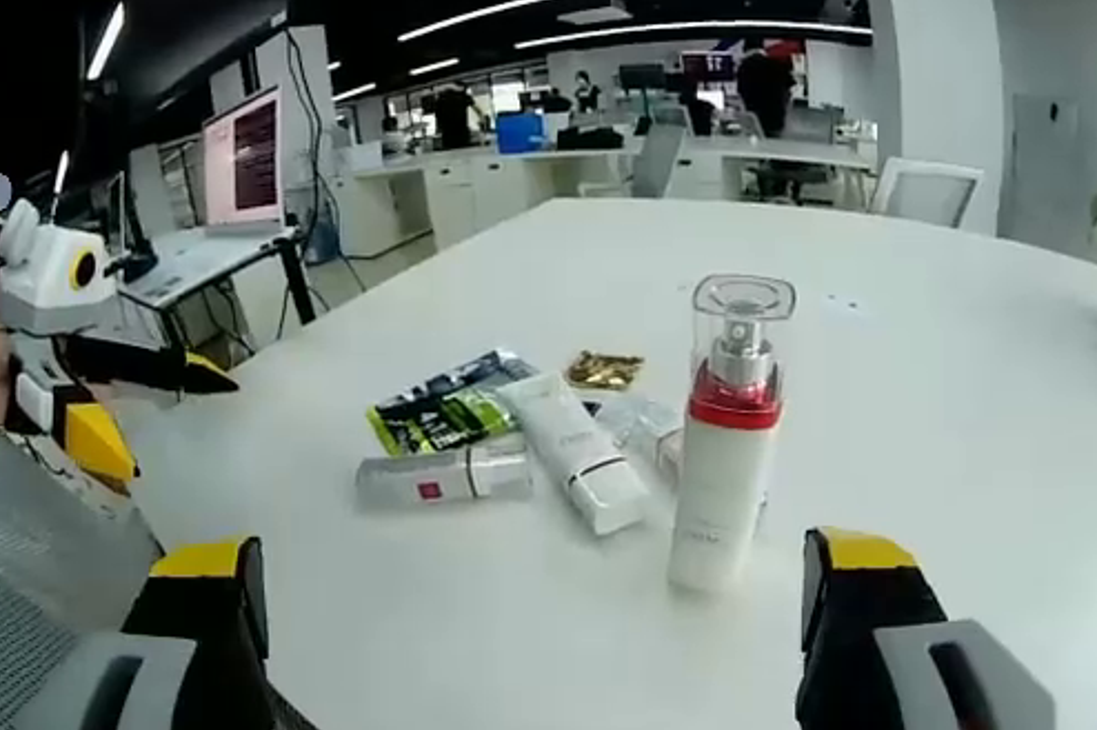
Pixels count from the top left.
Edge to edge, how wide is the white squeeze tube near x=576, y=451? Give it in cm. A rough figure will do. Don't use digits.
Four centimetres
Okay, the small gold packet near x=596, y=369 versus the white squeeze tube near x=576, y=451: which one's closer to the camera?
The white squeeze tube
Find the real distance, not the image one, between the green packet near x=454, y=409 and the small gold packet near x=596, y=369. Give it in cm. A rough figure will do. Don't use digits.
Fourteen centimetres
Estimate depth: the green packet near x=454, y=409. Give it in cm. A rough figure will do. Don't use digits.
Forty-one centimetres
